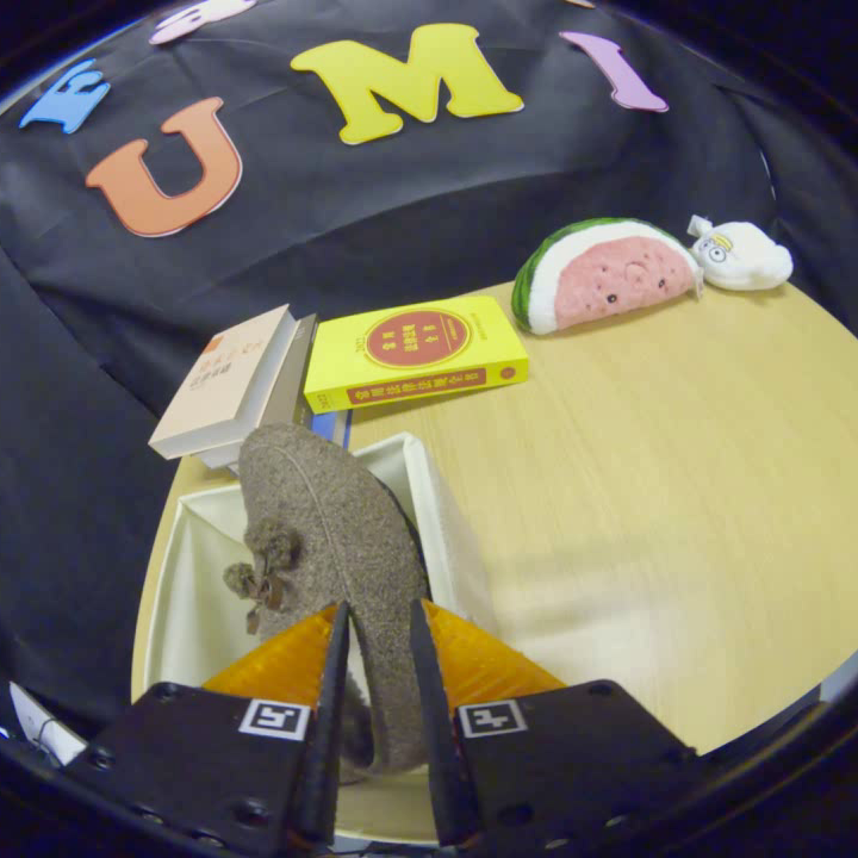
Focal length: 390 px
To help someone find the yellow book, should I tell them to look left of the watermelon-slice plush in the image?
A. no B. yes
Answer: B.
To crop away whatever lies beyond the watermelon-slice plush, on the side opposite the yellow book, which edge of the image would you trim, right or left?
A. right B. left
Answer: A.
